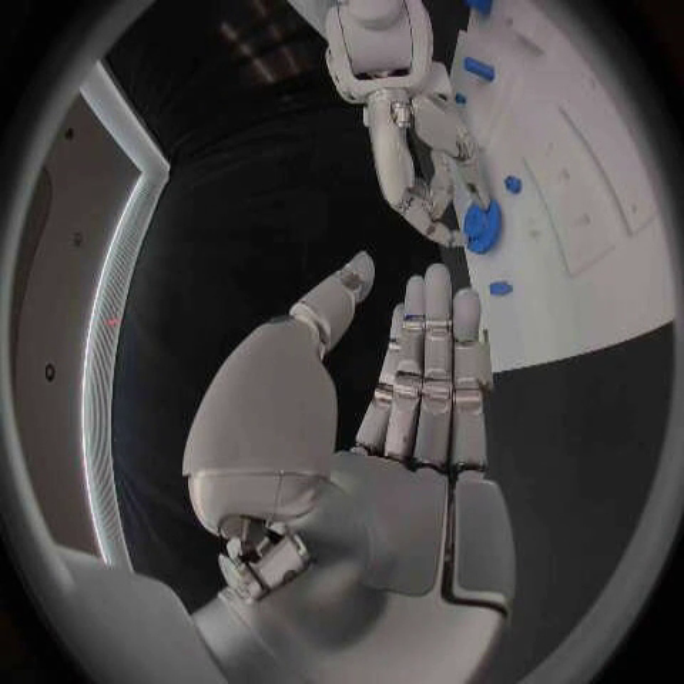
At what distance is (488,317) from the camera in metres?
0.235

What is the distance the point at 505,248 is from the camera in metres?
0.182

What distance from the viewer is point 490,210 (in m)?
0.183

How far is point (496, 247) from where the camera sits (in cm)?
19.8

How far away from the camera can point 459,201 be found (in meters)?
0.281

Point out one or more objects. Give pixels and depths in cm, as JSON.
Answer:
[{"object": "gear", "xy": [483, 225], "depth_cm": 20.2}]

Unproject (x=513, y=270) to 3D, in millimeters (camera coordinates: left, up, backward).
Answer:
(-196, 67, -171)

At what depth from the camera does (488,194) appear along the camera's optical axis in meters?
0.189

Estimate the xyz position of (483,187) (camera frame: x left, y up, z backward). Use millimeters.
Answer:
(-193, 173, -198)

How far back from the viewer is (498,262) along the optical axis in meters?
0.200

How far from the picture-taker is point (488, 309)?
0.766 feet
